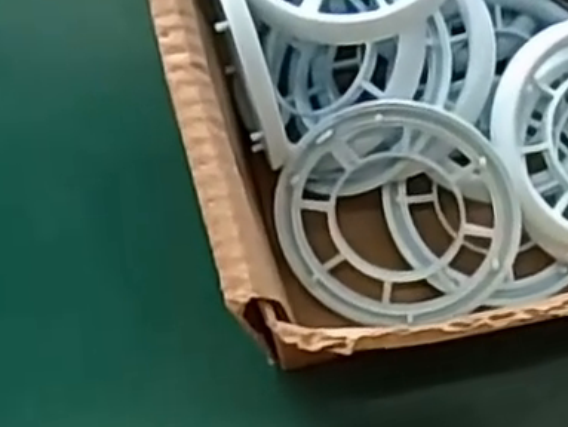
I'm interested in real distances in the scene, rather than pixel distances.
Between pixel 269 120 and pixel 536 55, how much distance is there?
70 millimetres

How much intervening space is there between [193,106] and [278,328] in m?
0.046

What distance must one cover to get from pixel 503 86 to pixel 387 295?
0.058m

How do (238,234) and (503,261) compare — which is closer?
(238,234)

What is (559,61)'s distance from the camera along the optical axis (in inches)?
9.53

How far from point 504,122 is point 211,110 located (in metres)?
0.075

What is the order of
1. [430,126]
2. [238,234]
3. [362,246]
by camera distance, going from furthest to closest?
1. [362,246]
2. [430,126]
3. [238,234]

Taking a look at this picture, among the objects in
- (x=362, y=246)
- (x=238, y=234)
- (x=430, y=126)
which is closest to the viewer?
(x=238, y=234)

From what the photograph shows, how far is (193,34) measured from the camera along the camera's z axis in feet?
0.666

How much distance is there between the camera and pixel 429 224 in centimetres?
25.3

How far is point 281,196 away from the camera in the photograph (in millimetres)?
242

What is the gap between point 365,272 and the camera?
0.247 m

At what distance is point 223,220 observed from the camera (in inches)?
7.47

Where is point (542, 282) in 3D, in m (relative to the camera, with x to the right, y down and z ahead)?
(0.064, 0.017, 0.248)

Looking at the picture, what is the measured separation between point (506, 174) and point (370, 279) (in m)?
0.043

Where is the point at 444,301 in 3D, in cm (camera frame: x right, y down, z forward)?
(3.9, 2.2, 24.6)

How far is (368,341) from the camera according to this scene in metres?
0.189

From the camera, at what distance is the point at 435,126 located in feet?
0.752

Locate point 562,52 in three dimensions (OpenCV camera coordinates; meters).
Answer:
(0.068, -0.039, 0.242)

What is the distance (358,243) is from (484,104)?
0.047 meters

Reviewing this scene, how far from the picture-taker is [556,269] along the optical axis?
24.9 cm
